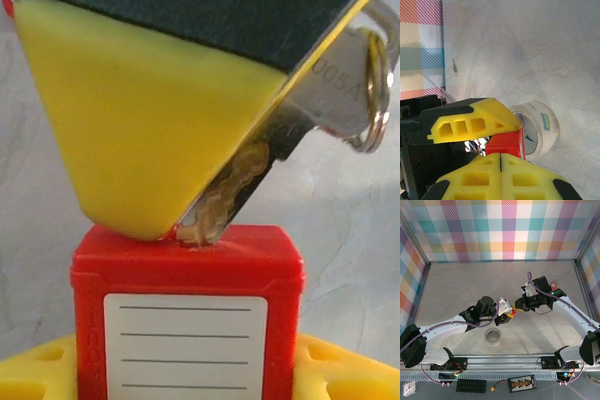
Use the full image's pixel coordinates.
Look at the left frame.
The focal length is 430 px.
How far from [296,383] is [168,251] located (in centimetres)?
3.1

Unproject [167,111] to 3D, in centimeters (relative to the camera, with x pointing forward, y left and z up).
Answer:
(5.2, 0.4, 1.1)

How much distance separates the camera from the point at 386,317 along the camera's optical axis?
10.54 inches

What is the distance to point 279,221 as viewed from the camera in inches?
11.99

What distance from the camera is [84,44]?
0.160 feet

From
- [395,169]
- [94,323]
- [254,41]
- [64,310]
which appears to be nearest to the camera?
[254,41]

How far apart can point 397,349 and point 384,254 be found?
0.210 ft

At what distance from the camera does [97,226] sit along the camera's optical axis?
0.08 metres

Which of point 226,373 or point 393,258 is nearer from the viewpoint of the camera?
point 226,373

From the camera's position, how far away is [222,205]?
0.235ft

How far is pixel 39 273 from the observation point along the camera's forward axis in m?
0.28

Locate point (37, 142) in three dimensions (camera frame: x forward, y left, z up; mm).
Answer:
(340, 132, 47)

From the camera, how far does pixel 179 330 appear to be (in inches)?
2.69

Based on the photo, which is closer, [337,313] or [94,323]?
[94,323]

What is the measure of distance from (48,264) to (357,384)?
24.4cm

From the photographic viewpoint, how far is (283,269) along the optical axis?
0.219 ft

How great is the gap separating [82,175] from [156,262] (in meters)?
0.02
